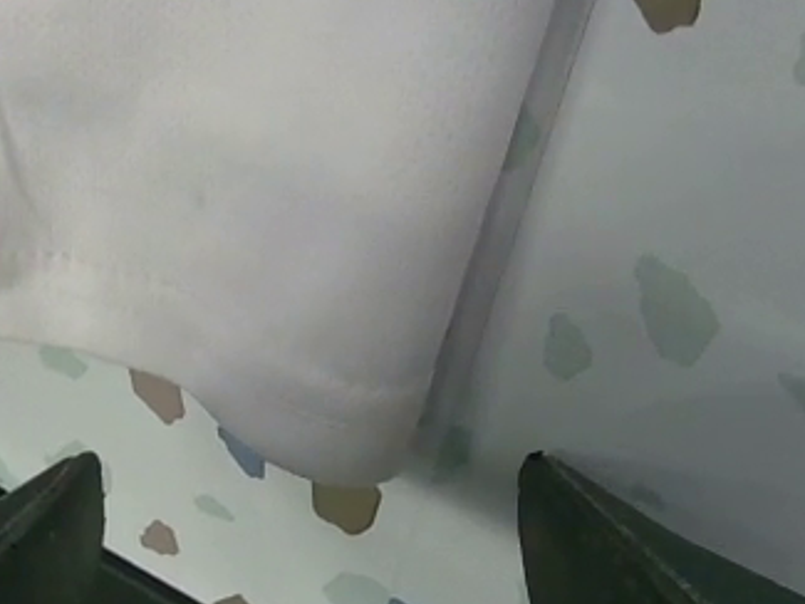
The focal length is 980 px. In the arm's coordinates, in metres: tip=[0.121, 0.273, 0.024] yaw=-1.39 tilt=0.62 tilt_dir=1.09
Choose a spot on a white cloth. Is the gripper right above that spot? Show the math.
White cloth: at (231, 1)
Going straight down, the gripper lands at: (351, 438)
Error right in the image ~ -0.021 m
Error up in the image ~ 0.066 m
Image right, in the arm's axes = (cos(yaw), sin(yaw)) = (cos(-1.39), sin(-1.39)) = (0.180, -0.984)
Image up, in the arm's axes = (-sin(yaw), cos(yaw)) = (0.984, 0.180)
Move = error right * image right + error up * image up = -0.021 * (0.180, -0.984) + 0.066 * (0.984, 0.180) = (0.061, 0.033) m
Goal = tip + move = (0.121, 0.273) + (0.061, 0.033) = (0.182, 0.306) m
Distance to move = sqrt(0.061**2 + 0.033**2) = 0.069 m
Lined up (within 0.02 m)? 0.069 >= 0.02, so no
